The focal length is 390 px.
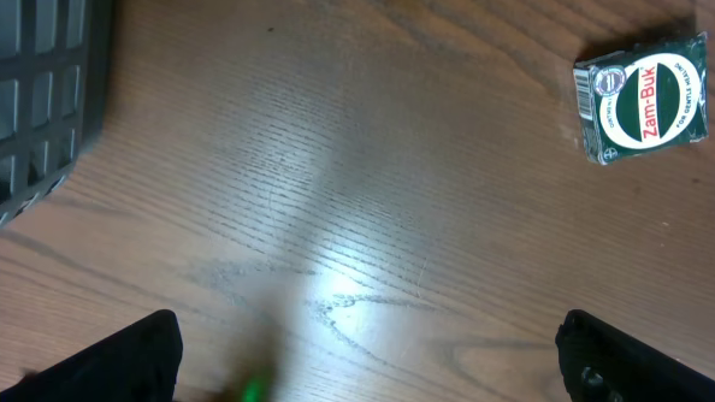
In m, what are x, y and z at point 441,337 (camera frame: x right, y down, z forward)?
(0.071, 0.116, 0.330)

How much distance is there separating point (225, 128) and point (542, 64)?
211 millimetres

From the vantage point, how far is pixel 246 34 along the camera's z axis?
0.799 ft

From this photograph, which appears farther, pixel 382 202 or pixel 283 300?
pixel 283 300

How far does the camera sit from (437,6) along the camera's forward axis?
232 millimetres

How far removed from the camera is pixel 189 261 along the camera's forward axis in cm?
31.2

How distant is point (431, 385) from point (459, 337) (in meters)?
0.06

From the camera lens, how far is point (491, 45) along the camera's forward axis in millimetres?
239

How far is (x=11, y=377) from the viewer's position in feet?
1.22

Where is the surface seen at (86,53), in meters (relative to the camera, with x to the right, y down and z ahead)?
(-0.148, -0.081, 0.213)

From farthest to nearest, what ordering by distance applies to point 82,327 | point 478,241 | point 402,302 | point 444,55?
1. point 82,327
2. point 402,302
3. point 478,241
4. point 444,55

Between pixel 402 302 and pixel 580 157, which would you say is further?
pixel 402 302

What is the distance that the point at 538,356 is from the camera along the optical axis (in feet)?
1.09

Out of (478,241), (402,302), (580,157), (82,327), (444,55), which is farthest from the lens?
(82,327)

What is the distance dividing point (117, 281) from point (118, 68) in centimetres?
17.1

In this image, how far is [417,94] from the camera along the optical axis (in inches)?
9.96

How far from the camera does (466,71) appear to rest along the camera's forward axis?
24.6 cm

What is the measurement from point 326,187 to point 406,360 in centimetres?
17.4

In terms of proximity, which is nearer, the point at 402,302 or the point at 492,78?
the point at 492,78

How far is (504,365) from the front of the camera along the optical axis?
1.112ft

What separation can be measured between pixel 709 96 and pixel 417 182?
195 millimetres

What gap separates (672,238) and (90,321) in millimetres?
475

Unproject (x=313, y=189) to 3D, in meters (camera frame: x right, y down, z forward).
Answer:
(-0.031, -0.008, 0.282)
